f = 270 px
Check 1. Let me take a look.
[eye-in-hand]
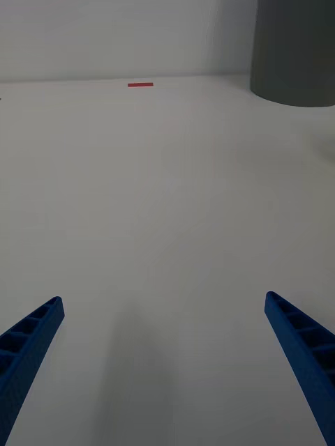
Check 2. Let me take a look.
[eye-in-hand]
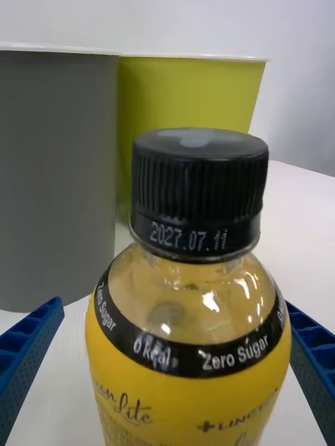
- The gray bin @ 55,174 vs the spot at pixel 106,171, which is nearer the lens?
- The gray bin @ 55,174.
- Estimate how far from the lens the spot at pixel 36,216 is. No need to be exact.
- 22 cm.
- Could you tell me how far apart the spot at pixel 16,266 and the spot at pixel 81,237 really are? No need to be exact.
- 6 cm.
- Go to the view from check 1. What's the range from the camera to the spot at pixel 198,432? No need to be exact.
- 13 cm.
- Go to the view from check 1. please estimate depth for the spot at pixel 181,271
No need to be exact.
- 20 cm.
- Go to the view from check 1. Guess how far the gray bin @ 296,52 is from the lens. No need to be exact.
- 37 cm.
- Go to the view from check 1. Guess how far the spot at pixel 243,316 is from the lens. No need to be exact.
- 18 cm.
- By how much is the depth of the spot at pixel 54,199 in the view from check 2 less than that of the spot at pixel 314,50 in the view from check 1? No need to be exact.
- 14 cm.
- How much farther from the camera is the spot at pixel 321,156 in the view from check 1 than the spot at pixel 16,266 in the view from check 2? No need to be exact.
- 7 cm.
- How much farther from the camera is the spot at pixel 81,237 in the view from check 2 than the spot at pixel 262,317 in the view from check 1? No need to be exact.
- 8 cm.
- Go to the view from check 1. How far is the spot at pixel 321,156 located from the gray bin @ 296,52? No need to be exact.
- 17 cm.
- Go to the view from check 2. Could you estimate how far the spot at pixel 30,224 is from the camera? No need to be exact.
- 22 cm.
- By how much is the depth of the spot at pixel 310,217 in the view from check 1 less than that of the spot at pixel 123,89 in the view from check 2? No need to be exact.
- 4 cm.
